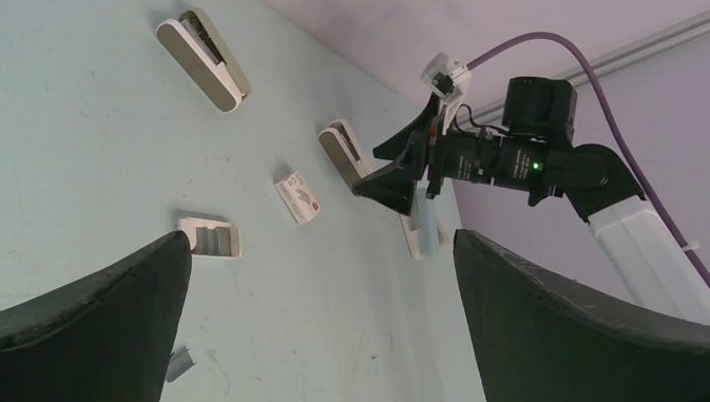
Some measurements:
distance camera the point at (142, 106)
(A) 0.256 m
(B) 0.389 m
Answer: (B) 0.389 m
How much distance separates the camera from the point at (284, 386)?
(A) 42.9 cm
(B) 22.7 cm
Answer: (A) 42.9 cm
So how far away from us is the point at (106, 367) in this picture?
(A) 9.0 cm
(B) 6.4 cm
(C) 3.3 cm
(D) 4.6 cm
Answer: (A) 9.0 cm
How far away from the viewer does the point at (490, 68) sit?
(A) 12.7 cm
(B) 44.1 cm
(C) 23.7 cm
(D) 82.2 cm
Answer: (D) 82.2 cm
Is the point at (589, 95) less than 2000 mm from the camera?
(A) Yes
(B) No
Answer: (A) Yes
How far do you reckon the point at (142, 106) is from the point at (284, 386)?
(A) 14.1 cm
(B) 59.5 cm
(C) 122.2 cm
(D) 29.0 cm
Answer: (D) 29.0 cm
